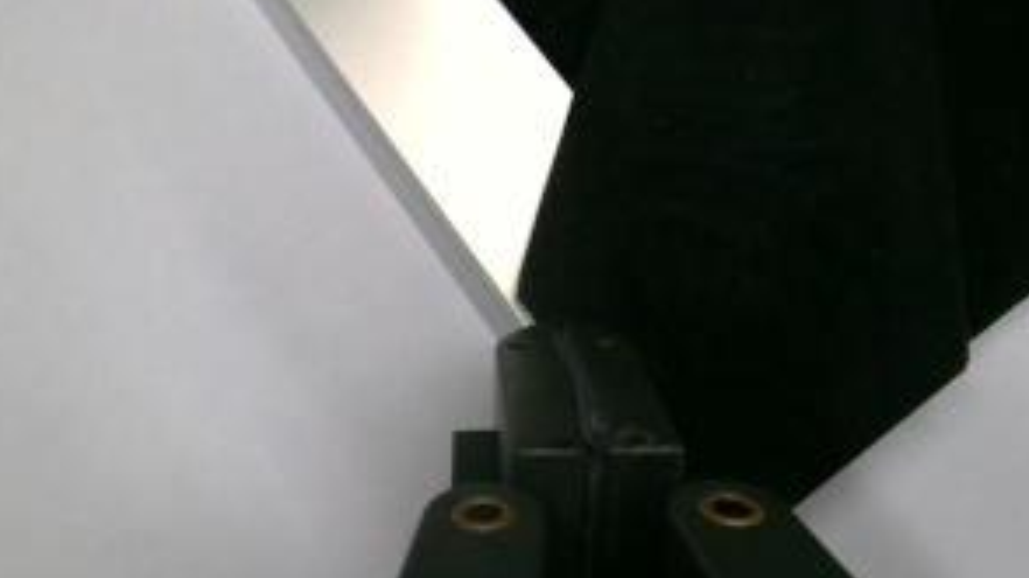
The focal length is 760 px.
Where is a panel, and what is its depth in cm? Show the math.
Position in the image: (435, 19)
Opposite edges: (351, 126), (504, 16)
Size in the image = sqrt((504 - 351)^2 + (126 - 16)^2) = 188 px
Real size: about 3.3 cm
Distance = focal length * real size / size in the image = 760 * 3.3 / 188 = 13.3 cm
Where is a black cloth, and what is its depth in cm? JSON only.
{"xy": [785, 176], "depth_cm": 12.3}
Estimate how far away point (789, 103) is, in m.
0.126
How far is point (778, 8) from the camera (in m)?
0.131
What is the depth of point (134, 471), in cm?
10.8
